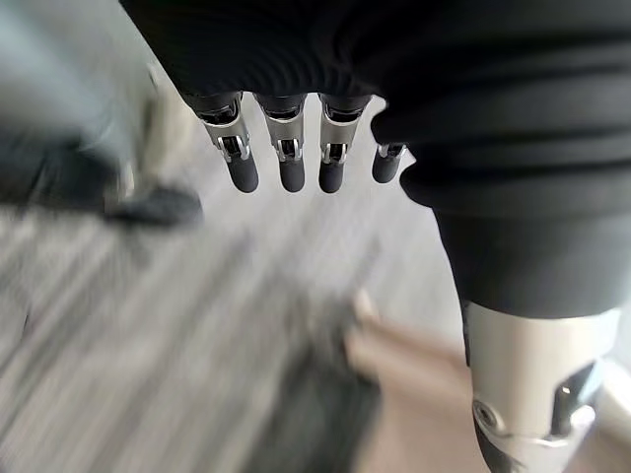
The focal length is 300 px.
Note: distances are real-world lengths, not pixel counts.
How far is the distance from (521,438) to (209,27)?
13.1 cm

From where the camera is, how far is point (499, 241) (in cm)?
6.4

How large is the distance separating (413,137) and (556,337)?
0.056 metres

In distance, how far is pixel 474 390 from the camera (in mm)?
90

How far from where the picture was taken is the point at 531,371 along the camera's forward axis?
0.242 feet

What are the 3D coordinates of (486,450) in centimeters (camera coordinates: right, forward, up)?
(5.0, 9.1, -6.2)

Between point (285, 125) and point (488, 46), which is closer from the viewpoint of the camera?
point (488, 46)

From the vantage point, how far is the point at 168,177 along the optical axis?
1.513 feet

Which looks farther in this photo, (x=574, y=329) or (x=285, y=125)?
(x=285, y=125)

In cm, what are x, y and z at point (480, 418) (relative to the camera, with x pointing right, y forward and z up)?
(4.7, 8.9, -5.2)

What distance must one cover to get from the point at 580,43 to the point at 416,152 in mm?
30

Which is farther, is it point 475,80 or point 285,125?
point 285,125

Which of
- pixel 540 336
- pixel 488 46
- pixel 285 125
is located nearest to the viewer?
pixel 488 46

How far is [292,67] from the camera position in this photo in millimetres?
75

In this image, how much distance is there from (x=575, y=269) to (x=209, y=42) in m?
0.096

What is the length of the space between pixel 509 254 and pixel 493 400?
0.150 feet

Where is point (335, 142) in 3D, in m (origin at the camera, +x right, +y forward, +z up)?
(0.006, 0.155, 0.054)

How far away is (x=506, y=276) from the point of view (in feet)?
0.220

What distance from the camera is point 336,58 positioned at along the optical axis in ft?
0.218

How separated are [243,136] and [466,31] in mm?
117

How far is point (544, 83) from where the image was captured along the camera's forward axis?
1.86 inches

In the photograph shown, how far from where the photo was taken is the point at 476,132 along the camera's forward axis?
0.179 ft

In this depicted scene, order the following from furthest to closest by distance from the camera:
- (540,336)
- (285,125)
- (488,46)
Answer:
1. (285,125)
2. (540,336)
3. (488,46)
